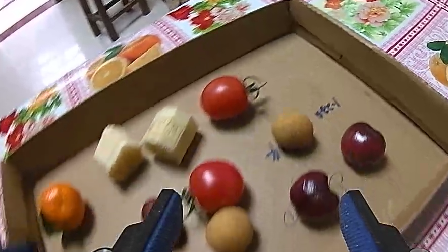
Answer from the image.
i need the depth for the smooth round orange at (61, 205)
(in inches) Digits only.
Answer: 6.7
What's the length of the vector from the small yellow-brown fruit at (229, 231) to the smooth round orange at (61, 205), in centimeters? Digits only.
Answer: 11.5
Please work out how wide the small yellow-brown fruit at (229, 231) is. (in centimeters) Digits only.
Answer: 2.7
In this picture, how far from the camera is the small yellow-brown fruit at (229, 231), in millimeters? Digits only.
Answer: 161
